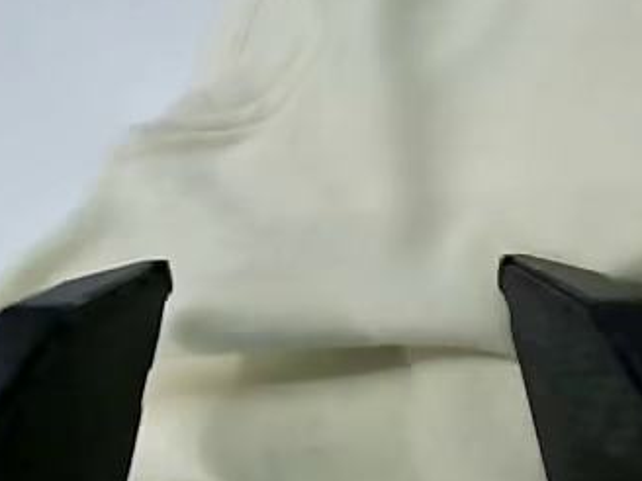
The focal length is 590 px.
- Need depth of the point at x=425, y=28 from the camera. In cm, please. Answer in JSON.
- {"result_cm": 15.2}
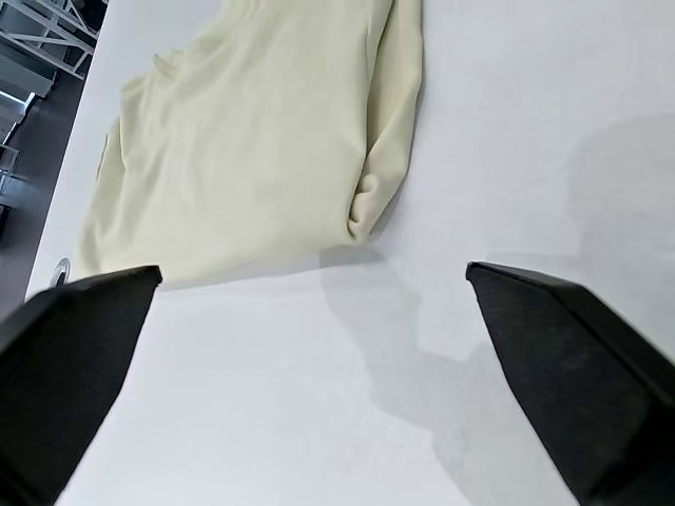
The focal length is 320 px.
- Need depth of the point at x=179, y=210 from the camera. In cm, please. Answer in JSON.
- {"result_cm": 26.9}
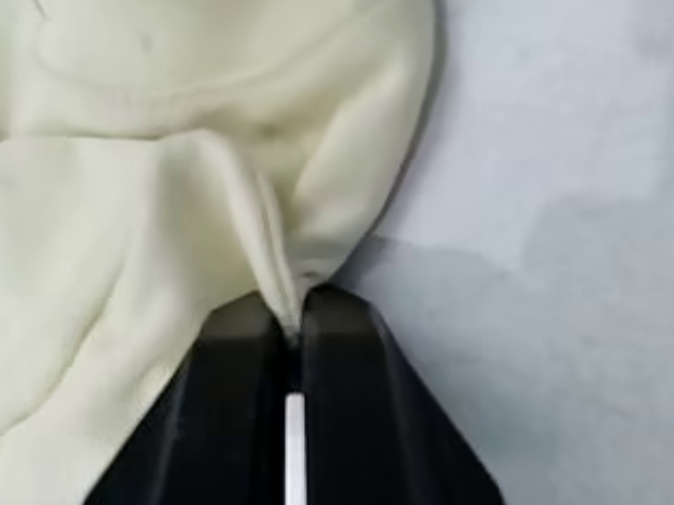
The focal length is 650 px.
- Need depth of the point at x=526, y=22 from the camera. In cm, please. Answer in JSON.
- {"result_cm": 9.2}
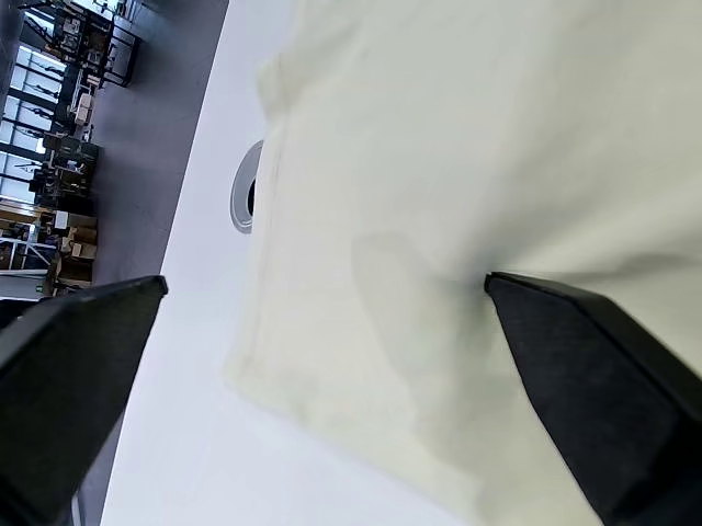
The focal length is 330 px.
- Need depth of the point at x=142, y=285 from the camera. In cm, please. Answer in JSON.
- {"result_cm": 8.8}
